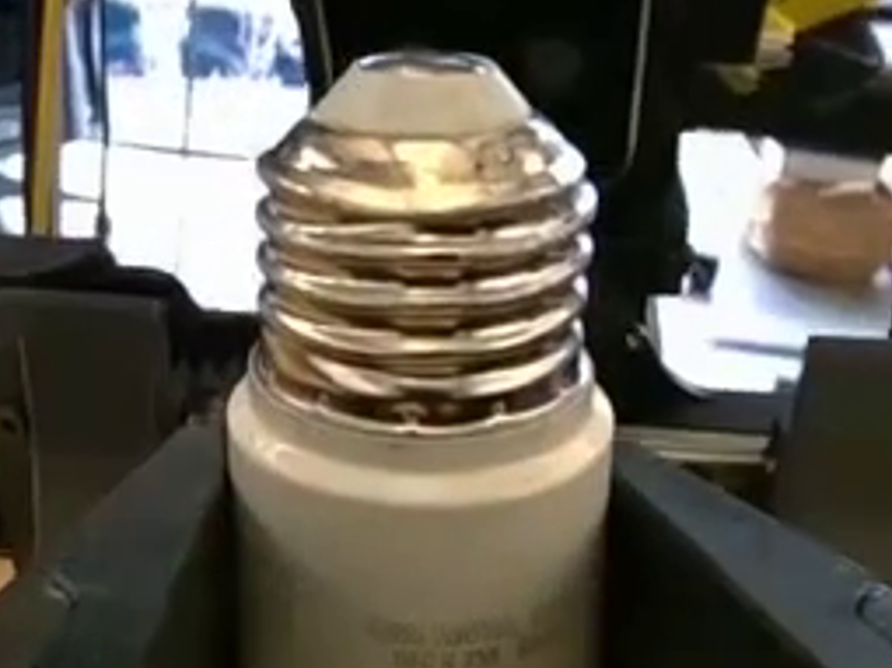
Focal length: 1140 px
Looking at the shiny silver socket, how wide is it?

Measured across, the shiny silver socket comes to 0.026 m.

